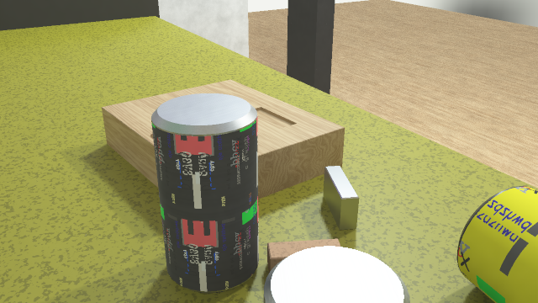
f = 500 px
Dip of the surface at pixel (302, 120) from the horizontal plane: 0 deg
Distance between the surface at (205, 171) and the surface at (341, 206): 143 mm
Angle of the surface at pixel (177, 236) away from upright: 0 deg
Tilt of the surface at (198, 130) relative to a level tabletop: 44 deg
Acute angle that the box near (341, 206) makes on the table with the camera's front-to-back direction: 8 deg
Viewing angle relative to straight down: 65 deg
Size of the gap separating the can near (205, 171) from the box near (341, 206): 75 mm
